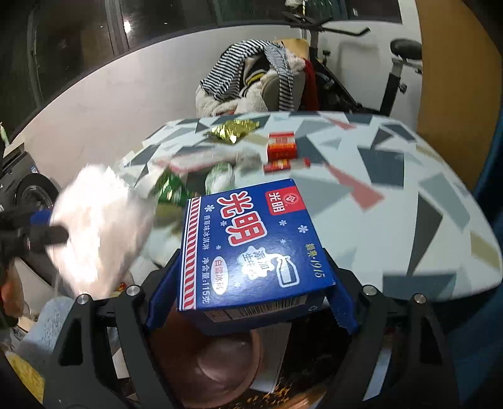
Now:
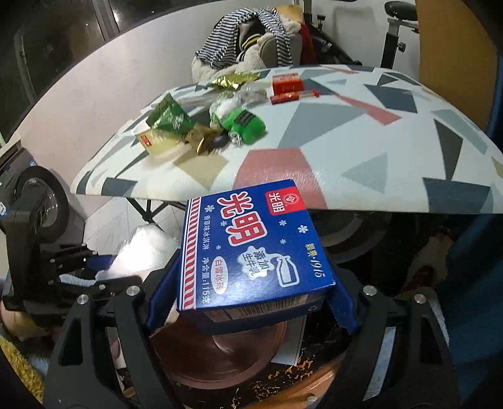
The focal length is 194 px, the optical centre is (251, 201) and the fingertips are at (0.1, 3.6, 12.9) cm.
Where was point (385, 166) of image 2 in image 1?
[352, 262]
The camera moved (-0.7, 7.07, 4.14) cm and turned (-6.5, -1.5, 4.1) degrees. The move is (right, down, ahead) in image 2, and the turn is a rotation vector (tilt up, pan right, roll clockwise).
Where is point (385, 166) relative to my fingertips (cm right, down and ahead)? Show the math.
In image 1: (352, 262)
Lens distortion: too large to triangulate
Depth ≈ 14.8 cm
Right of the camera ≈ 12.5 cm
Down from the camera ≈ -3.3 cm
Offset = (right, down, depth) − fingertips = (12.5, -3.3, 14.8) − (0.1, 3.6, 12.9) = (12.4, -6.9, 1.9) cm
Would the fingertips close on that exact spot? no
